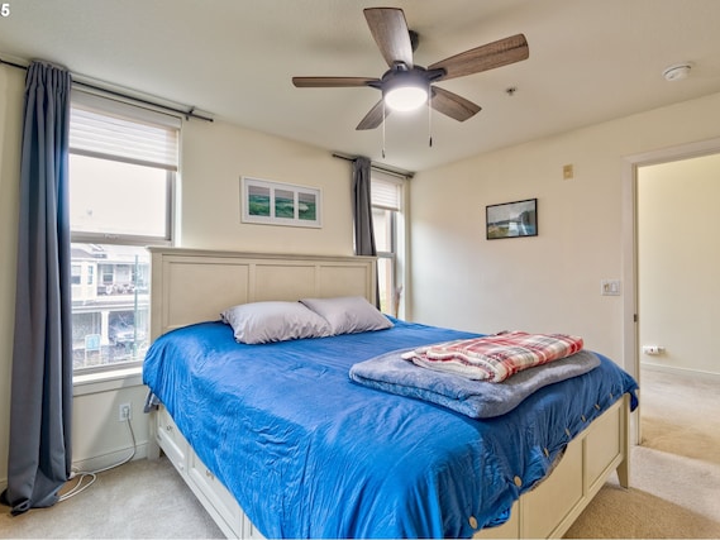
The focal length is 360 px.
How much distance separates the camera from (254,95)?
7.90 feet

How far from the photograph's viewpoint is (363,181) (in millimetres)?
3637

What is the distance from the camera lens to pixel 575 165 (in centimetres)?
297

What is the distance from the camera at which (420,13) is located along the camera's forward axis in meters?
1.66

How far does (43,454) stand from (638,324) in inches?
156

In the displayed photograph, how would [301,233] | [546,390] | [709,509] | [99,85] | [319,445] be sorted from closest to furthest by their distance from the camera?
[319,445] → [546,390] → [709,509] → [99,85] → [301,233]

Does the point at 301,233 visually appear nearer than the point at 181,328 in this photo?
No

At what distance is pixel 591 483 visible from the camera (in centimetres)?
170

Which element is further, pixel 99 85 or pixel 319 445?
pixel 99 85

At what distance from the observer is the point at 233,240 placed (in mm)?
2873

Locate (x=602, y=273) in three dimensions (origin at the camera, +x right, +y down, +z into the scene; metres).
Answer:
(1.91, 0.03, 2.83)

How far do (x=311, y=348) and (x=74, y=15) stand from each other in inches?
78.6

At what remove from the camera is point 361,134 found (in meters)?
3.09

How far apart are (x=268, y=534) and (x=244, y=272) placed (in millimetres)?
1997

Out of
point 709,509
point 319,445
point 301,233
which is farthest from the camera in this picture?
point 301,233

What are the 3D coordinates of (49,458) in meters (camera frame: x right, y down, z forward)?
(-1.71, 1.04, 1.95)

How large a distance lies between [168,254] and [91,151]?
2.60 feet

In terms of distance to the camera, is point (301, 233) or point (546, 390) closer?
point (546, 390)

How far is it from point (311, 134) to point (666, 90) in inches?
98.7

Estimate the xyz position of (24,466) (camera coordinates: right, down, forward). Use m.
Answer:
(-1.78, 1.04, 1.88)

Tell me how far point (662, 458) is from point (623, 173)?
2.00m

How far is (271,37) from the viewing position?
1823mm

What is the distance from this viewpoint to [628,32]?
1.78 m
